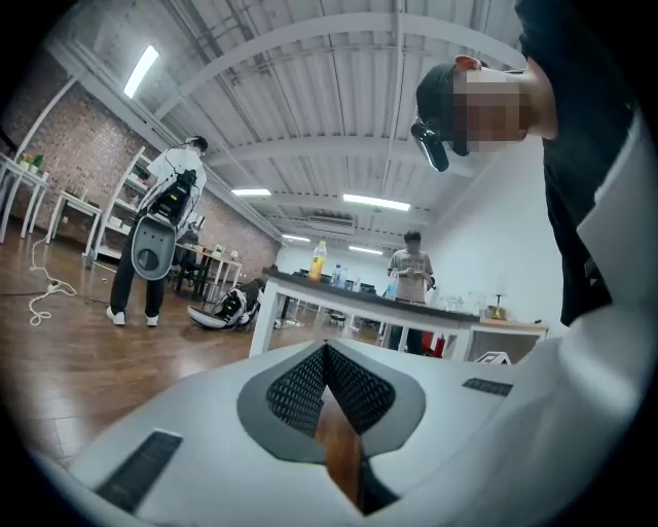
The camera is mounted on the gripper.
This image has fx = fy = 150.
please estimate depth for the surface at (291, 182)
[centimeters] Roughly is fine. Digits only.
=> 368
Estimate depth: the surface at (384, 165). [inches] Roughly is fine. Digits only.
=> 97
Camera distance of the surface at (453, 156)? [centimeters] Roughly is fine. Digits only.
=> 163
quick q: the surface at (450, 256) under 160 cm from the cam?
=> no
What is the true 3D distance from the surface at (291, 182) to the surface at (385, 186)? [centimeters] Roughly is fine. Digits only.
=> 230
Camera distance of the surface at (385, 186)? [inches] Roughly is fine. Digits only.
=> 119
